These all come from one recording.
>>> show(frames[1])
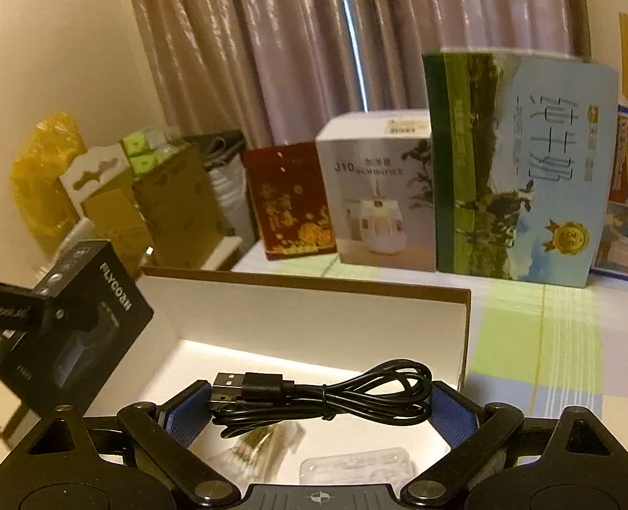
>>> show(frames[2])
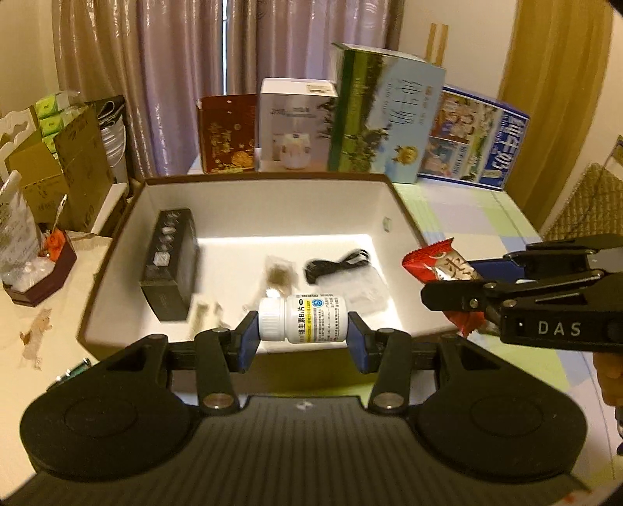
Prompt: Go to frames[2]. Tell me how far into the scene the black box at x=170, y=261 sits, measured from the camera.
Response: It's roughly 29.4 cm from the lens.

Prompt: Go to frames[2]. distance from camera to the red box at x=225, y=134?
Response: 49.8 cm.

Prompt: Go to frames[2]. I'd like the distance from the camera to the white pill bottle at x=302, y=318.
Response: Close to 13.8 cm.

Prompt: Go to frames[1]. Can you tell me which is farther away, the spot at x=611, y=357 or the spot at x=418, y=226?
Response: The spot at x=418, y=226 is more distant.

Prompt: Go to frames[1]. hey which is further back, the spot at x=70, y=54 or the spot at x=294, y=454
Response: The spot at x=70, y=54 is farther.

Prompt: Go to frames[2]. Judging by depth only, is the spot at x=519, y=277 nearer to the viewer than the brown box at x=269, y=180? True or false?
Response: True

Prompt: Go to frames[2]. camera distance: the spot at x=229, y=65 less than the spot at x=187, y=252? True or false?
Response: False

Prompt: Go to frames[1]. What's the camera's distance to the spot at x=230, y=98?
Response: It's about 143.4 cm away.

